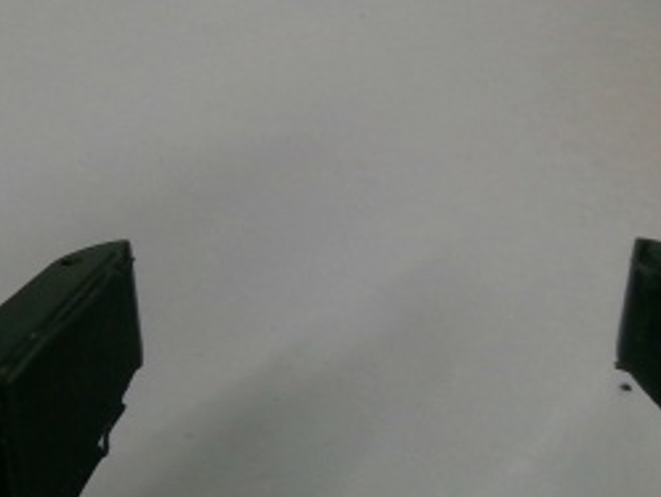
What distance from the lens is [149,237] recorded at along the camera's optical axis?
6.32 inches

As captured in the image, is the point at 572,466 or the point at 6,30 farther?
the point at 6,30

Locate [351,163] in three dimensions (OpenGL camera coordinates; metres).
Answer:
(0.007, 0.028, -0.186)

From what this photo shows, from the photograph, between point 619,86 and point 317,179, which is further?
point 619,86

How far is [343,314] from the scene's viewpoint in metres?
0.153

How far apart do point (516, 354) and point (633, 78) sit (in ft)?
0.474

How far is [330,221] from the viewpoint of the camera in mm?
171

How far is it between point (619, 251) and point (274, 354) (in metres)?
0.110

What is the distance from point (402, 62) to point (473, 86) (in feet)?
0.094

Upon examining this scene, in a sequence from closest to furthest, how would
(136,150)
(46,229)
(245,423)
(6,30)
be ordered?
(245,423)
(46,229)
(136,150)
(6,30)

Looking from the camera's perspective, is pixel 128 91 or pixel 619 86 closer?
pixel 128 91

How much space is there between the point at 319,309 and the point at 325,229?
27 millimetres

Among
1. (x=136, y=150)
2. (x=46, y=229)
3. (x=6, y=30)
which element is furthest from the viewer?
(x=6, y=30)

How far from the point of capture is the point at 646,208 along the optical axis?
189 mm

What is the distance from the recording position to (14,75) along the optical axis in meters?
0.193

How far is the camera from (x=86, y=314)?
79 mm

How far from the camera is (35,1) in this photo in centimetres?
22.0

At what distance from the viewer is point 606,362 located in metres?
0.154

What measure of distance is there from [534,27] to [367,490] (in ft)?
0.672

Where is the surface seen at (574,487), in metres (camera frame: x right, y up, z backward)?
(0.056, -0.055, -0.134)

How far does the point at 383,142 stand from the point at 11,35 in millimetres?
141

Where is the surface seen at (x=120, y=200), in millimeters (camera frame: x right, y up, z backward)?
(-61, 14, -167)

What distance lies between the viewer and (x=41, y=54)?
20.1cm
